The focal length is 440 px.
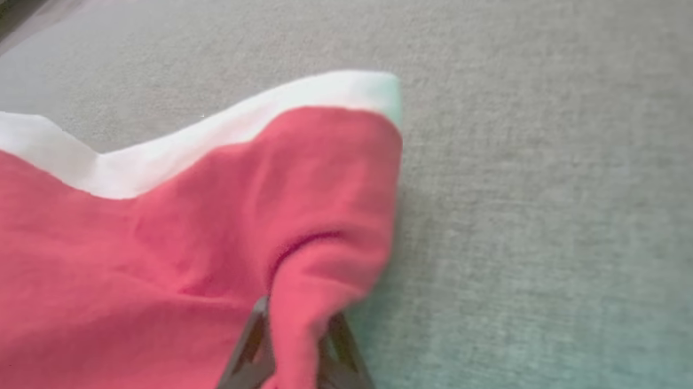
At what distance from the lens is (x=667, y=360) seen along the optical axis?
7.9 cm

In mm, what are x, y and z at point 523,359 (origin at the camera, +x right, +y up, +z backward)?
(34, -32, -85)

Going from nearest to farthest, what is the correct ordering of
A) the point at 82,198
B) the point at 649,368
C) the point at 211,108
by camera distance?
the point at 649,368 < the point at 82,198 < the point at 211,108

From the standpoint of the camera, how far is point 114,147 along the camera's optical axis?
0.596 feet

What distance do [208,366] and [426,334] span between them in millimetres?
47

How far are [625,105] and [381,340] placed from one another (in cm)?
8.6

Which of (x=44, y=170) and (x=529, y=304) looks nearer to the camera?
(x=529, y=304)

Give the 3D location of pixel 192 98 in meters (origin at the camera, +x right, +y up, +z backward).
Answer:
(-0.066, 0.041, -0.190)

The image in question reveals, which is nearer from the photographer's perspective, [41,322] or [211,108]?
[41,322]

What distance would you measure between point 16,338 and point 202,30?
0.201 meters

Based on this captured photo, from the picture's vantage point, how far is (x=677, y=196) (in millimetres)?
101

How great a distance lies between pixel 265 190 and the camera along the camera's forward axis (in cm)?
9.6

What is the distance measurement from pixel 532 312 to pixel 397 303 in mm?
27

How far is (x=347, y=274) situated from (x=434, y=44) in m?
0.107

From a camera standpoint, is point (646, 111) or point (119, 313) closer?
point (119, 313)

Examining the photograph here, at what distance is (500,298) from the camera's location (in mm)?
94

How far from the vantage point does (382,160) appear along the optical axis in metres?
0.099

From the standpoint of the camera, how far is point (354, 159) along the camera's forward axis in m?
0.096

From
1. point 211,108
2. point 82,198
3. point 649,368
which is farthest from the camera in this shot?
point 211,108

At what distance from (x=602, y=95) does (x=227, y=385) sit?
11.8 centimetres

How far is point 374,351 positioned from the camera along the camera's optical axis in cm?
9.2

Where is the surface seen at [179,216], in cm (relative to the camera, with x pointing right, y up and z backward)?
(-4.0, -0.5, -10.1)

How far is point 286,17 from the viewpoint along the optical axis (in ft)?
0.728
